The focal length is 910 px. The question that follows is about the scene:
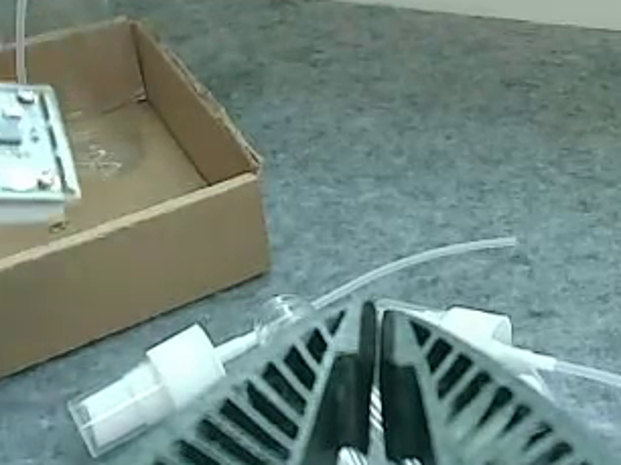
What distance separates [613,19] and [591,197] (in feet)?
0.486

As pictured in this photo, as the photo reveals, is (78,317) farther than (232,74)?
No

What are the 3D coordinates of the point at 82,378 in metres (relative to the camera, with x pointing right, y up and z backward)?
(-0.069, -0.044, -0.299)

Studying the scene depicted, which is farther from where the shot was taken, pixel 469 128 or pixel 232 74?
pixel 232 74

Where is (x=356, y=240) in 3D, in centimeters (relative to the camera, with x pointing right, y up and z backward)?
(1.6, -0.3, -33.5)

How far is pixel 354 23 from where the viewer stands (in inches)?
18.73

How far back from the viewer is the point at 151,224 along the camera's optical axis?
29.1 cm

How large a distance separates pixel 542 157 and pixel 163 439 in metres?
0.287

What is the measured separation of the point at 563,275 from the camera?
1.006ft

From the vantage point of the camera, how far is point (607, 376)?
27.0 centimetres

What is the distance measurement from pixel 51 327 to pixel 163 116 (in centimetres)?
13.7

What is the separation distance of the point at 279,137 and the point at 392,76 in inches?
2.68

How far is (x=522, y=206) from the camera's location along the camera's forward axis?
339 millimetres

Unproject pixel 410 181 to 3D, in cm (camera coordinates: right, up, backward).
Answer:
(3.9, 2.0, -36.0)

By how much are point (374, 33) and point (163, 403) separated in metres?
0.256

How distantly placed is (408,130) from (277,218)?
7.5 centimetres

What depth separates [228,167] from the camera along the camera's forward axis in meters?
0.337

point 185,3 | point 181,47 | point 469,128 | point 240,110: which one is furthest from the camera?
point 185,3

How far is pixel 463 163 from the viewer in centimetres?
36.6

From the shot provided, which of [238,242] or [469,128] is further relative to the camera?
[469,128]

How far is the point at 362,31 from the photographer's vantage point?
468 mm

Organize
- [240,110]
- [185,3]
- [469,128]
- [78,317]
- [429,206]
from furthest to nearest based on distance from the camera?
1. [185,3]
2. [240,110]
3. [469,128]
4. [429,206]
5. [78,317]

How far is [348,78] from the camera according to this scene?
0.431 meters
